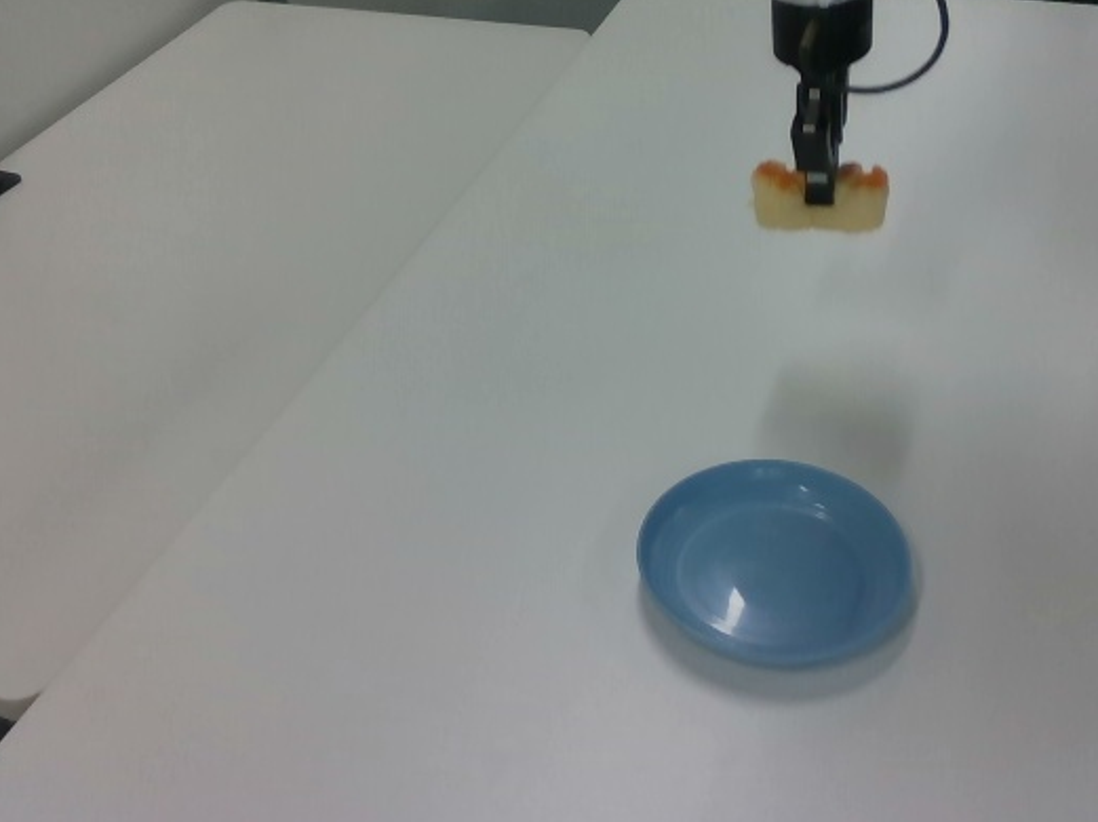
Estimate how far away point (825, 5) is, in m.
0.936
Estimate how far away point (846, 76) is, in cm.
100.7
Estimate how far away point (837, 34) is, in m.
0.944
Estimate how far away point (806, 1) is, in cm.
92.5
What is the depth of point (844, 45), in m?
0.950
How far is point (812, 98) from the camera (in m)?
0.975
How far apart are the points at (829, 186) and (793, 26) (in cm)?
14.9
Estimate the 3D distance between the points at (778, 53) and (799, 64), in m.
0.022
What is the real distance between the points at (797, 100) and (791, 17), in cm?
7.6
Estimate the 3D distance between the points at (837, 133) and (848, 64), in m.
0.064
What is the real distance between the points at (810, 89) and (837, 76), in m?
0.047
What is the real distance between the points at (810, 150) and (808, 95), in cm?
4.1
